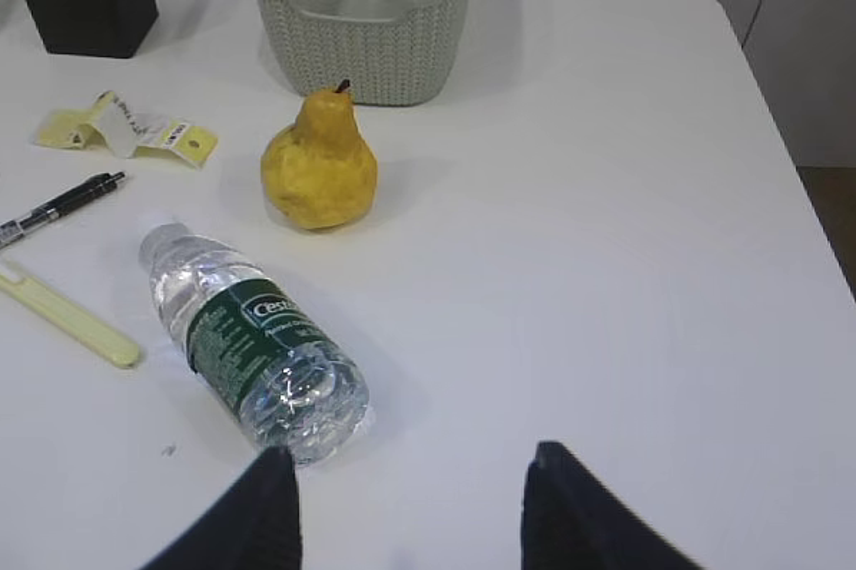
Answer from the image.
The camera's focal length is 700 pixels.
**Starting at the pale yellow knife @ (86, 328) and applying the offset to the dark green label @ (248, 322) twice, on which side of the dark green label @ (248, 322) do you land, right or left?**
Right

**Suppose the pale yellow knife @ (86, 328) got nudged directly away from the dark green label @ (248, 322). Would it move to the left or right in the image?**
Left

